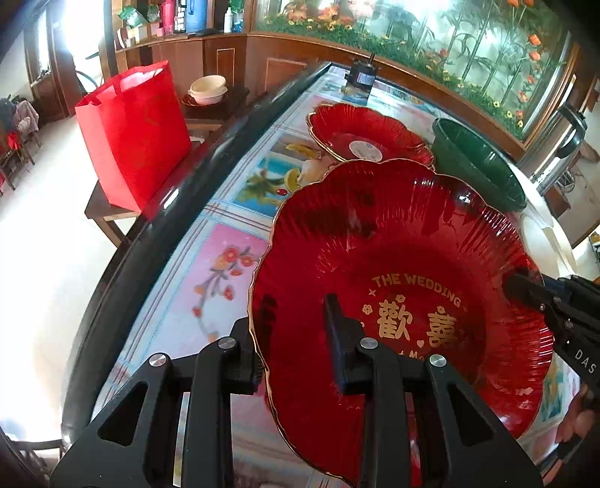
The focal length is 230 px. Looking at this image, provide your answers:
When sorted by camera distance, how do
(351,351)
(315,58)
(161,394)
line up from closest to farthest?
1. (161,394)
2. (351,351)
3. (315,58)

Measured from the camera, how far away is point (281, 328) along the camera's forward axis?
3.74 inches

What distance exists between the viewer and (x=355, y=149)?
25.1 centimetres

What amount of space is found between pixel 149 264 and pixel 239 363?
0.372ft

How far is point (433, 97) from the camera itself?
0.859 metres

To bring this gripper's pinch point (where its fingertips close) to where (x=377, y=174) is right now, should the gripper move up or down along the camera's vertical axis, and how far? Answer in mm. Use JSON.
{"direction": "up", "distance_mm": 78}

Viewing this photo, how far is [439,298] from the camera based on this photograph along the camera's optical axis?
0.450 feet

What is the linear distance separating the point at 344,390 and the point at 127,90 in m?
0.474

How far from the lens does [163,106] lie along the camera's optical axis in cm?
35.6

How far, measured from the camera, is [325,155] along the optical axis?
237 mm

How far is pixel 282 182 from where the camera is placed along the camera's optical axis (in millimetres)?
204

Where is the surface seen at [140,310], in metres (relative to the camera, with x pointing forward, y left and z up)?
(0.126, 0.106, -0.044)

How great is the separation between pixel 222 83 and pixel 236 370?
94.4 centimetres

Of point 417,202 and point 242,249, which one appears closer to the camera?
point 417,202

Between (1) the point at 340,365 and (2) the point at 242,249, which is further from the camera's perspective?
(2) the point at 242,249

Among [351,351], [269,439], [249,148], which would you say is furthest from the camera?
[249,148]

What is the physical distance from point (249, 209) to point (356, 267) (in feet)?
0.321

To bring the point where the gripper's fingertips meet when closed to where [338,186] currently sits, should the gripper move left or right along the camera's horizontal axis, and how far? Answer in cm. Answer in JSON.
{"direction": "right", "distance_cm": 2.4}

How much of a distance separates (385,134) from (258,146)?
16.8 cm

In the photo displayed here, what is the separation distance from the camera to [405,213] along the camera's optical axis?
0.140 m

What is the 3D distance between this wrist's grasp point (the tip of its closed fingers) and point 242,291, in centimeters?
4.0

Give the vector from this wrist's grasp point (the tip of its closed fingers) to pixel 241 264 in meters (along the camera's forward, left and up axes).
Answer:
(0.027, 0.038, 0.022)

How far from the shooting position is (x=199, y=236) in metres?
0.163

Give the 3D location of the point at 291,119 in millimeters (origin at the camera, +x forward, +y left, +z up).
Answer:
(267, 7, 161)

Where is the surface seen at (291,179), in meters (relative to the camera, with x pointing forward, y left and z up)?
(0.208, 0.005, 0.061)

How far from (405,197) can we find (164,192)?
0.192 metres

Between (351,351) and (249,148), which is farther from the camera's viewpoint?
(249,148)
